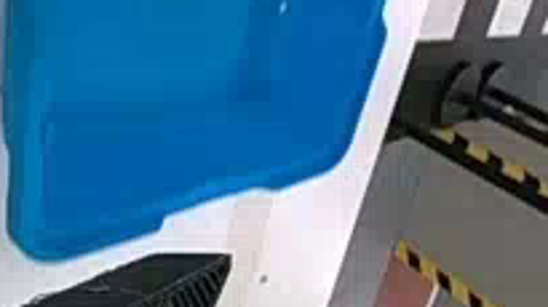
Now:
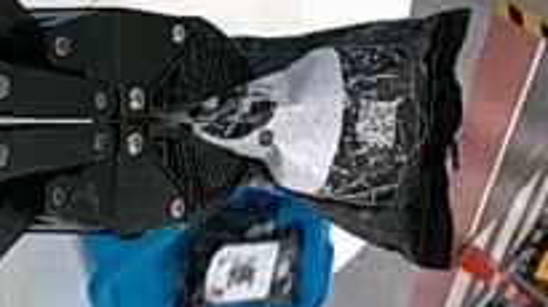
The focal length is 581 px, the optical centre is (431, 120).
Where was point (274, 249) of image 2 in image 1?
out of view
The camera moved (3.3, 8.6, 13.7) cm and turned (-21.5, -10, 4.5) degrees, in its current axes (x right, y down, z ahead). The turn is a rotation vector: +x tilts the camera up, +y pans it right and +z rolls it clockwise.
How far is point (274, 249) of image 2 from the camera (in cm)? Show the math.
Same point in image 1: out of view, so can't triangulate
Estimated depth: about 55.2 cm
